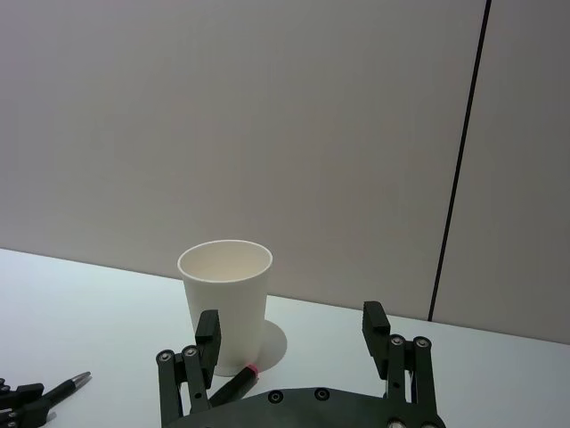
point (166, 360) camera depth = 13.5 centimeters
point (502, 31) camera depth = 30.6 centimeters
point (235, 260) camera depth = 37.6 centimeters
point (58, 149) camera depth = 50.6 centimeters
